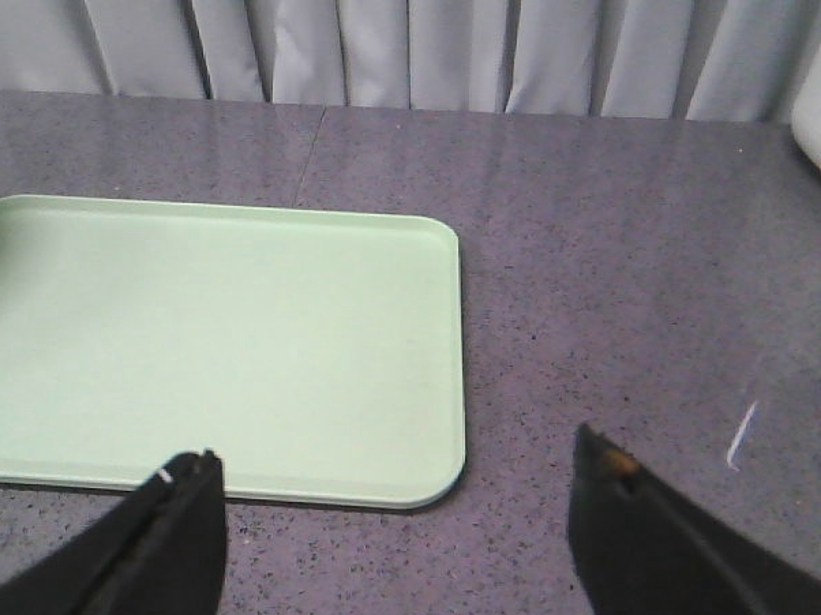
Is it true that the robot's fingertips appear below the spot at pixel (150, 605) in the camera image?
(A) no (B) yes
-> (A) no
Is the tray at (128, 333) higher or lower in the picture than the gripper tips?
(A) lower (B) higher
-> (B) higher
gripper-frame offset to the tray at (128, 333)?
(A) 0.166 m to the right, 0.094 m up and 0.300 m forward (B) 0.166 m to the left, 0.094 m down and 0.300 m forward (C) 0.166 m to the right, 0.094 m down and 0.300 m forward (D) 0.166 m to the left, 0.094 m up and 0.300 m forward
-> (B) 0.166 m to the left, 0.094 m down and 0.300 m forward
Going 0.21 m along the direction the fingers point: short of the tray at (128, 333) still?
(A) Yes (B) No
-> (A) Yes
